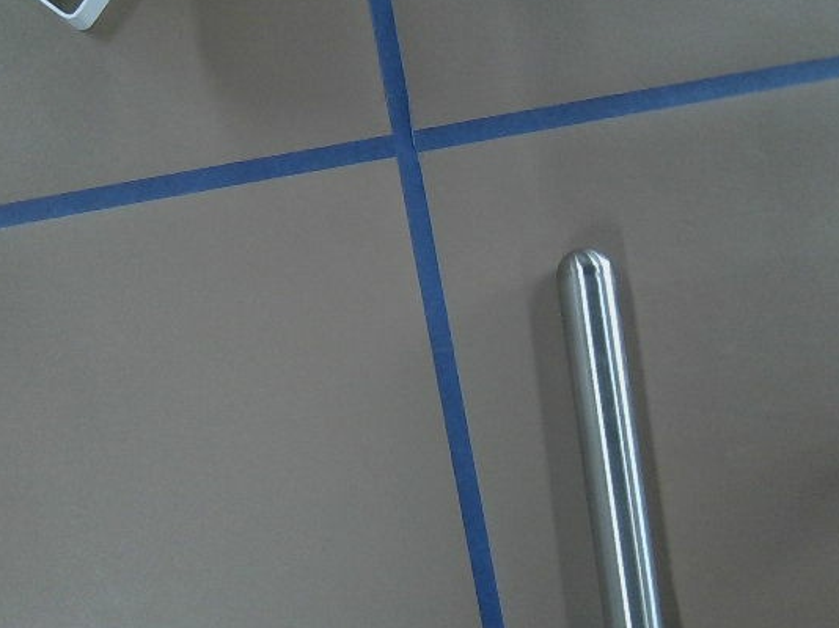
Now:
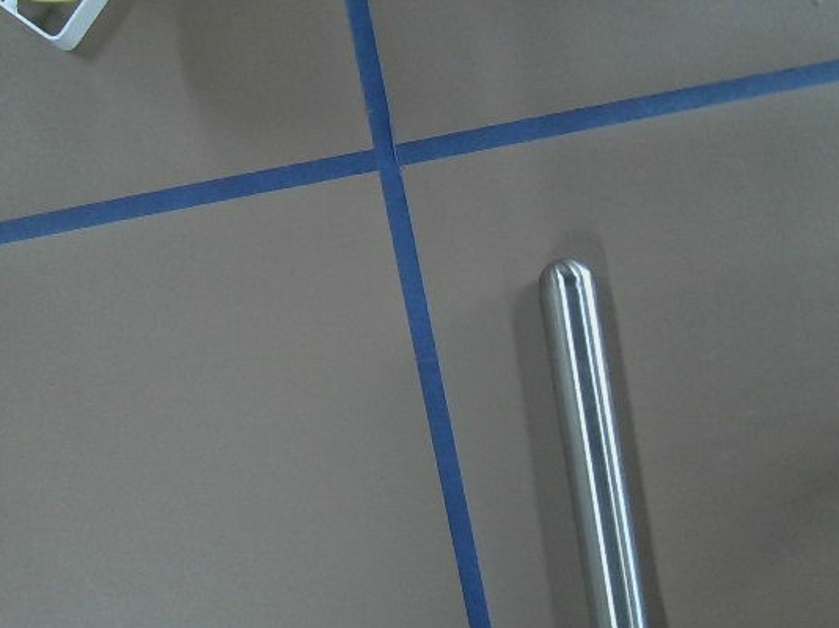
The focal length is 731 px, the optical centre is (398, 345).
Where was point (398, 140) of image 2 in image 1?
[417, 126]
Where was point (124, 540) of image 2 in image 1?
[134, 527]
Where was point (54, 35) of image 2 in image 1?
[69, 13]
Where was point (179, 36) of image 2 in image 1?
[197, 17]
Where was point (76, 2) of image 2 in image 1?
out of view
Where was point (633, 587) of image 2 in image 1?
[648, 582]
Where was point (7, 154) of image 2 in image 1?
[19, 134]
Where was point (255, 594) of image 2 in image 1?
[265, 583]
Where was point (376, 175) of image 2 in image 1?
[394, 161]
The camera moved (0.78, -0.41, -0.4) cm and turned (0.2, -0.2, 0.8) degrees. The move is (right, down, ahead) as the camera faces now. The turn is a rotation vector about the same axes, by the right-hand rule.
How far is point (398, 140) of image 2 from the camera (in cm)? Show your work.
Match in image 1: (417, 126)
Lens distortion: small
Without the rotation = (417, 126) rotated by (-0.2, 0.2, -0.8) degrees = (416, 128)
Shift in x = 416 − 398 = 18 px
Pixels from centre = 416 − 398 = 18 px
Depth = (focal length × move right − pixels from centre × move ahead) ÷ shift = (731 × 0.78 − 18 × (-0.4)) ÷ 18 = (570.18 − (-7.2)) ÷ 18 = 577.38 ÷ 18 = 32.1 cm
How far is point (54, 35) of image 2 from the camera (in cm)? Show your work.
Match in image 1: (69, 13)
Lens distortion: small
Without the rotation = (69, 13) rotated by (-0.2, 0.2, -0.8) degrees = (68, 21)
Shift in x = 68 − 54 = 14 px
Pixels from centre = 68 − 398 = -330 px
Depth = (focal length × move right − pixels from centre × move ahead) ÷ shift = (731 × 0.78 − (-330) × (-0.4)) ÷ 14 = (570.18 − 132) ÷ 14 = 438.18 ÷ 14 = 31.3 cm
